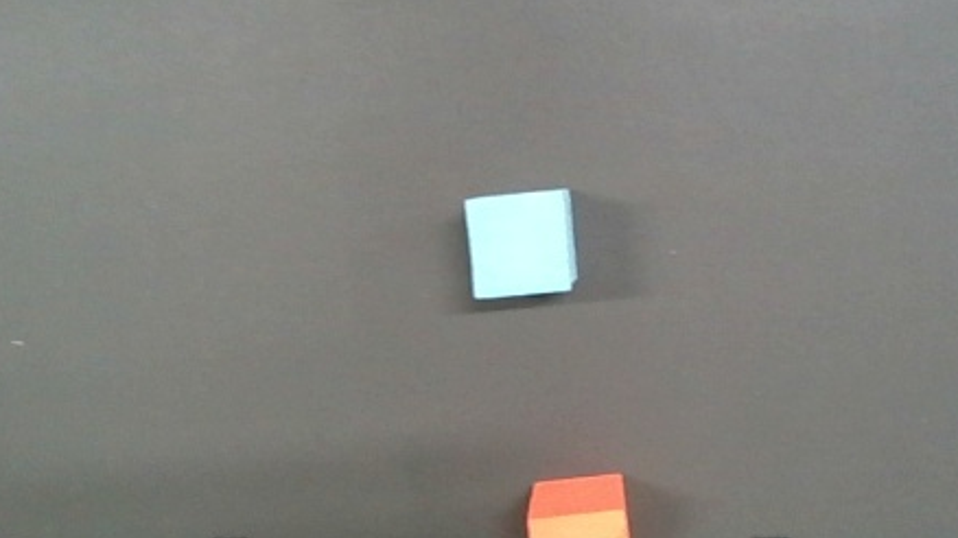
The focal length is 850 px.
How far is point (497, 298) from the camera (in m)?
0.570
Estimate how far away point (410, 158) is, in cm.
56.1
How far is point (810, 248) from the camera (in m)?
0.552
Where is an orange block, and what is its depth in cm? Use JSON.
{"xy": [576, 517], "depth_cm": 52.7}
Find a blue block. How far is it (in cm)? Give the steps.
Position in the image: (519, 232)
Opposite edges: (470, 249), (574, 240)
Size in pixels = √((574 - 470)² + (249 - 240)²) = 104 px
Physical size ≈ 6.1 cm
Depth = focal length × physical size / size in pixels = 850 × 6.1 / 104 = 49.9 cm
